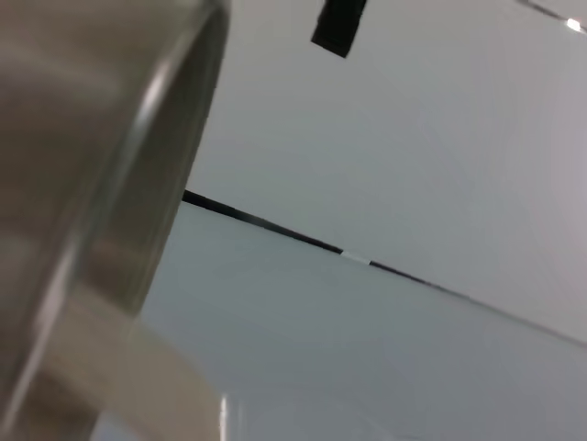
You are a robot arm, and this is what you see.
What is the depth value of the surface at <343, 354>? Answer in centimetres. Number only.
69
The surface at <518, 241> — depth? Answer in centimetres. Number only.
82
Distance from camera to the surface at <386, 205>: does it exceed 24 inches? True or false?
true
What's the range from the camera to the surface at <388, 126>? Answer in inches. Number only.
30
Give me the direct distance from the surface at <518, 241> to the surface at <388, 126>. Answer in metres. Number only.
0.26
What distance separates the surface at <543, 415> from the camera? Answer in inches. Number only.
28
